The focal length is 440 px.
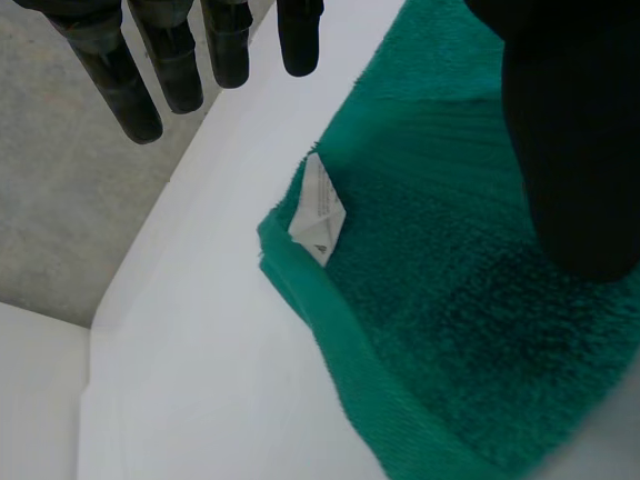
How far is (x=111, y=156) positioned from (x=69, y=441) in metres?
0.333

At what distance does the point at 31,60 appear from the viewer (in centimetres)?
48.0

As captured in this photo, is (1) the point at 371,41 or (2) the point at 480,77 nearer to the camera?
(2) the point at 480,77

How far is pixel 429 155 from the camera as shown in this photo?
6.75 inches

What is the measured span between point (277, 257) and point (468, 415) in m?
0.147

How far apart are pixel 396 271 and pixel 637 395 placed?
8.7 centimetres

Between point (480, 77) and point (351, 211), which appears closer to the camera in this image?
point (480, 77)

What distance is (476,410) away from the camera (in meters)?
0.128

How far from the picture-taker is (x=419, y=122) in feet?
0.631

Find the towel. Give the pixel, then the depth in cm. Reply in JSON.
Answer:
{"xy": [457, 280], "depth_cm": 14.8}

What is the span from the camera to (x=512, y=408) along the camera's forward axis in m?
0.122

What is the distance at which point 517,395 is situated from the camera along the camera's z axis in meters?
0.123

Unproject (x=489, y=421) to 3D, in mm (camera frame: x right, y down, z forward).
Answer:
(48, 52, 124)

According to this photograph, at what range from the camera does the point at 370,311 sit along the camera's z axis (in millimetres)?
175

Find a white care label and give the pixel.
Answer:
(319, 209)

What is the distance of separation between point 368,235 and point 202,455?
14.4 centimetres

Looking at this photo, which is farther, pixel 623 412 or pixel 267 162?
pixel 267 162

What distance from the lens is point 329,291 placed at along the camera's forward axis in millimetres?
201

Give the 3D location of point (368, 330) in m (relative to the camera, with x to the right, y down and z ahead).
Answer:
(0.019, 0.036, 0.172)
